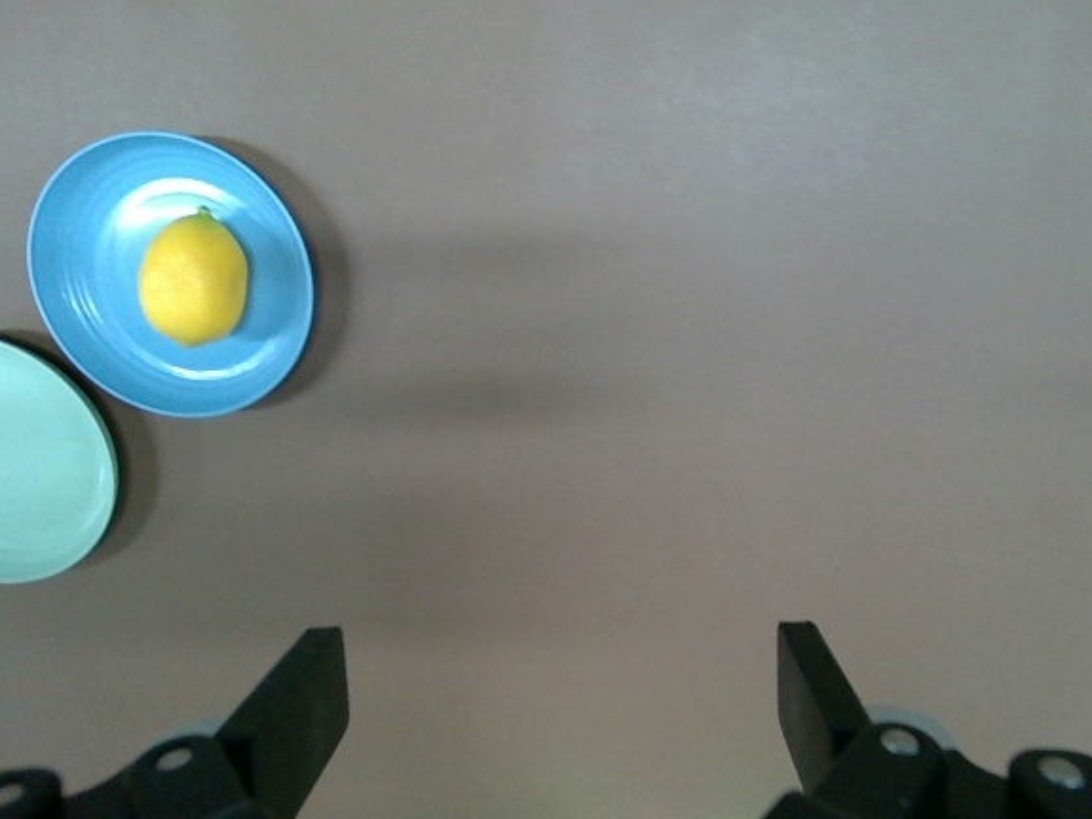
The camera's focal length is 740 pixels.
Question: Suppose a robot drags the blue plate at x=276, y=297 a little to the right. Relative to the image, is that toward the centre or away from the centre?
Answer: Toward the centre.

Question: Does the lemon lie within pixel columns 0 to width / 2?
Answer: Yes.

